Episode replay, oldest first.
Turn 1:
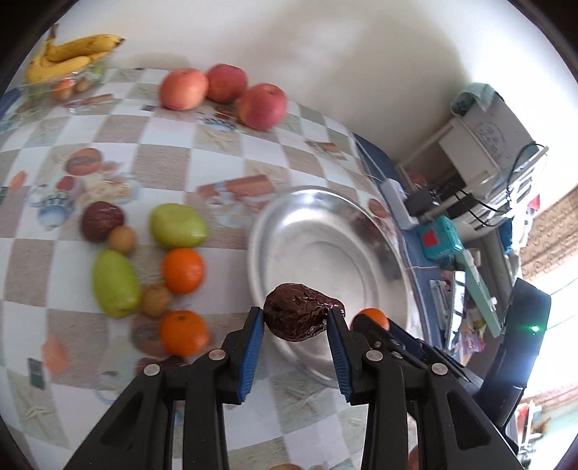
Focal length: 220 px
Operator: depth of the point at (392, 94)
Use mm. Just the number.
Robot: 411
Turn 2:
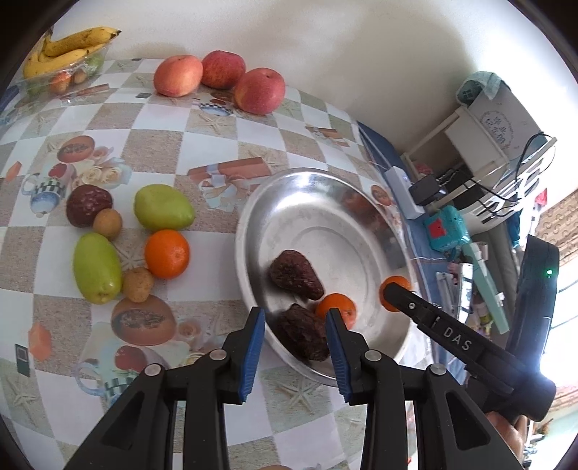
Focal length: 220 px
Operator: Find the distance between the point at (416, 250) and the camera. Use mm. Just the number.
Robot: 350
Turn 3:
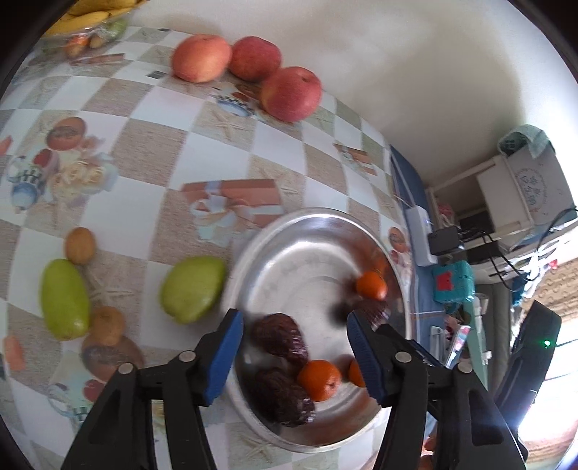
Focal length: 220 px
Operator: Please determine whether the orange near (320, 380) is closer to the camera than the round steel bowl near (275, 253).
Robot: yep
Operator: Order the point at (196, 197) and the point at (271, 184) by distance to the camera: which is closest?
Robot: point at (196, 197)
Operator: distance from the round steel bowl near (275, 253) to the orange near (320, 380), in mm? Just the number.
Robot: 113
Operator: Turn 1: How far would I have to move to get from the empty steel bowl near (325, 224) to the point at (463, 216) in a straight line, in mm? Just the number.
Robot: 415
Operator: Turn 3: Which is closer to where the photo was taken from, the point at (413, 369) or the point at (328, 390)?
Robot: point at (413, 369)
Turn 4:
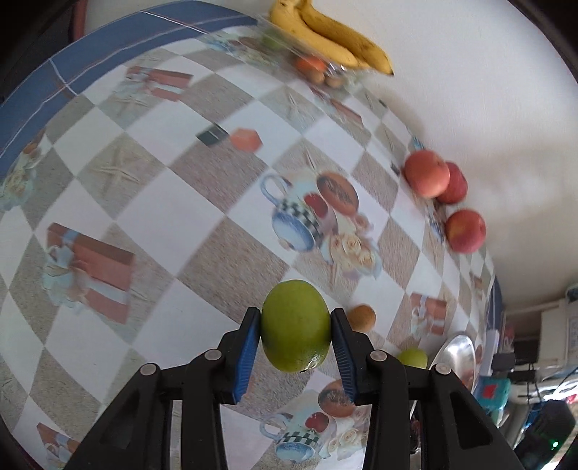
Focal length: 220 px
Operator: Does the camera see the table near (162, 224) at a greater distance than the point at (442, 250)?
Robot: nope
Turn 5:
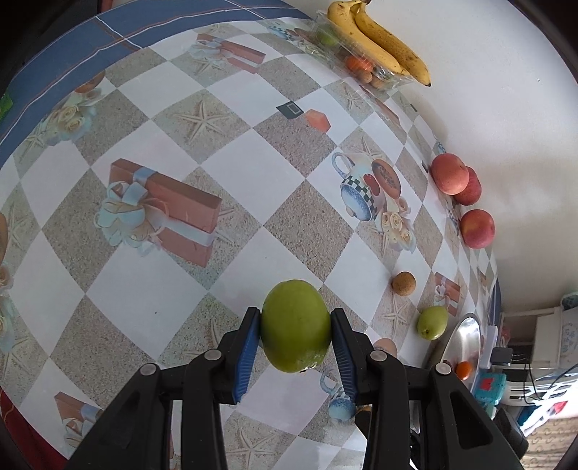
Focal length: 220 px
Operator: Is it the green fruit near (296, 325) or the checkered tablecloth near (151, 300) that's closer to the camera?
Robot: green fruit
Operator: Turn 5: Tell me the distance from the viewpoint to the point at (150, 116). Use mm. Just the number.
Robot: 128
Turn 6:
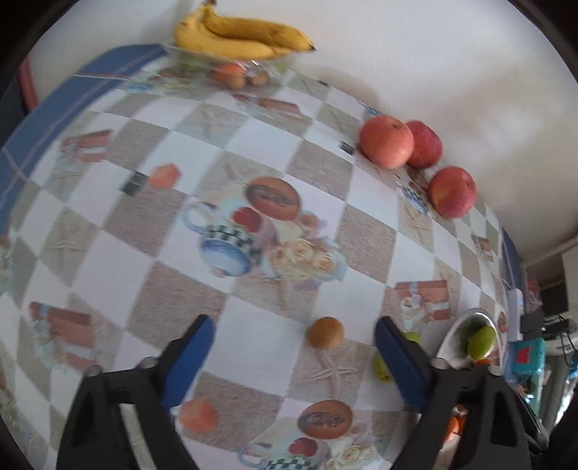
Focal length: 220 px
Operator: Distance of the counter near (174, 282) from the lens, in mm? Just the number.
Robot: 150
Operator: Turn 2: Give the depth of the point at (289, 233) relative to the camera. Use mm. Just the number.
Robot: 231
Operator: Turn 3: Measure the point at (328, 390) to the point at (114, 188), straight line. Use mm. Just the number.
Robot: 239
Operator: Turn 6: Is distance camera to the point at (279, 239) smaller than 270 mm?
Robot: yep
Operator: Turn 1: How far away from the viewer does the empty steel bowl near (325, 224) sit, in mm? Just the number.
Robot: 290
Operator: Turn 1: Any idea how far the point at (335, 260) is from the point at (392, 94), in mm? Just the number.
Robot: 475
